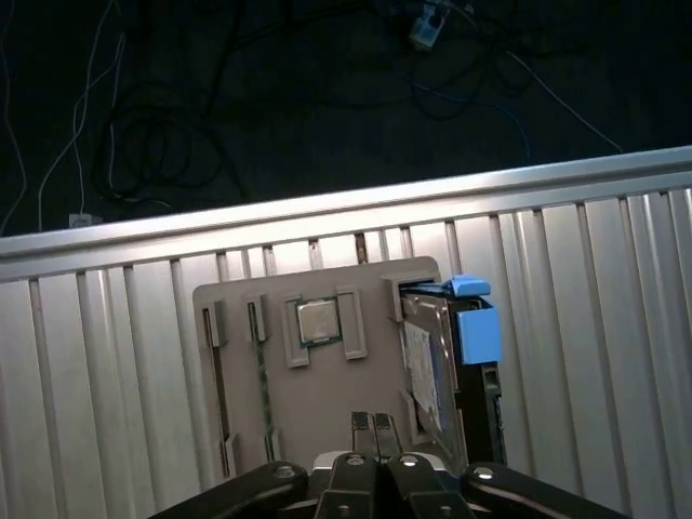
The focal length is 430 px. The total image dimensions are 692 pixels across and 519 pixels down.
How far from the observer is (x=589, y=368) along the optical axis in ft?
1.22

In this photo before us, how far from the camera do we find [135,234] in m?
0.36

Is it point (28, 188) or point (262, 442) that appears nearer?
point (262, 442)

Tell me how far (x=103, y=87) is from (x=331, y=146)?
671 millimetres

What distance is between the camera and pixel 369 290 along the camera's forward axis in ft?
1.18

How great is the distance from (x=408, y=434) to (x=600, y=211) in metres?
0.26

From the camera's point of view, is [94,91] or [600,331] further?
[94,91]

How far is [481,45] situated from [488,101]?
16.3cm

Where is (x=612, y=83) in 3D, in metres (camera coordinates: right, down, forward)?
(0.785, -0.534, 1.245)

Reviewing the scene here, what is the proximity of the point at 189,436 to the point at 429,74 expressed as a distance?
1.17 meters

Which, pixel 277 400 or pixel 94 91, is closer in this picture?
pixel 277 400

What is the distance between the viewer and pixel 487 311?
0.21m

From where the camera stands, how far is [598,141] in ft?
4.07

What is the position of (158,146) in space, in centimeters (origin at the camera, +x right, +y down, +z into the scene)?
(-53.0, -33.5, 119.9)

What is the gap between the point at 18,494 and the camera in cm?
35.3

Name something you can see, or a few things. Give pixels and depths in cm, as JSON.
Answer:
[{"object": "chip", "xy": [316, 320], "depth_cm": 34.9}, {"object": "disk", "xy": [427, 362], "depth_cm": 26.6}, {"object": "grey tray", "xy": [325, 395], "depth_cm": 35.6}]

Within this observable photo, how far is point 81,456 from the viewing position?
35.5 cm

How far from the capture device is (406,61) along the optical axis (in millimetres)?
1224
